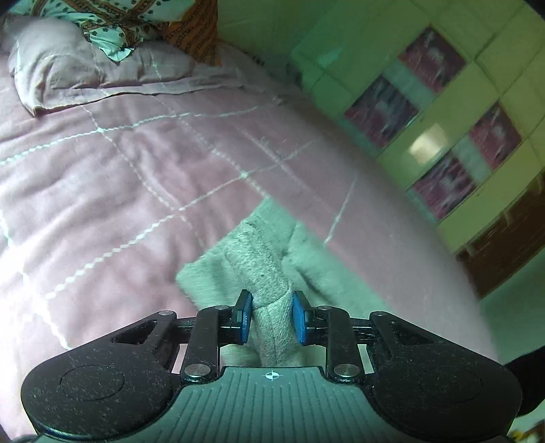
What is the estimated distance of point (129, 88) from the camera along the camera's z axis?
0.30 m

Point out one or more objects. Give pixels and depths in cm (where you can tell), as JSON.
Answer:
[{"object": "pink pillow", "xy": [68, 68]}, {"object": "pink bedspread", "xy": [136, 170], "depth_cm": 22.3}]

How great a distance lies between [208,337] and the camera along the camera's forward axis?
0.257 feet

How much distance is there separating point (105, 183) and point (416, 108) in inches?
76.82

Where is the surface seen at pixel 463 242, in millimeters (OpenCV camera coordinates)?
(1693, 57, 1786)

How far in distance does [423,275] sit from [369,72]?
1.58m

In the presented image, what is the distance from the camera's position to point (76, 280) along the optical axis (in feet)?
0.41

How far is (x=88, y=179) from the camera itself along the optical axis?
0.18m

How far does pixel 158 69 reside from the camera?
1.227 ft

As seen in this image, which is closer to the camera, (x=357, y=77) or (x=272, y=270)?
(x=272, y=270)

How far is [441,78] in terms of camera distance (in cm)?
126.6

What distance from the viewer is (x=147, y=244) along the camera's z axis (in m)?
0.18

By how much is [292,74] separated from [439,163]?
131.4 centimetres

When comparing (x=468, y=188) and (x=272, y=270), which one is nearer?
(x=272, y=270)

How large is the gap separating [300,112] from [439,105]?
136.7cm

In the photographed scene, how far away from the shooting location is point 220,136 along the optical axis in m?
0.38

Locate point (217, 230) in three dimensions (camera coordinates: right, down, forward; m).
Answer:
(-0.053, -0.005, 0.243)

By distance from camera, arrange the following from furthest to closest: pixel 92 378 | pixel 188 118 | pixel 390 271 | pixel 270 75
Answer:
1. pixel 270 75
2. pixel 390 271
3. pixel 188 118
4. pixel 92 378
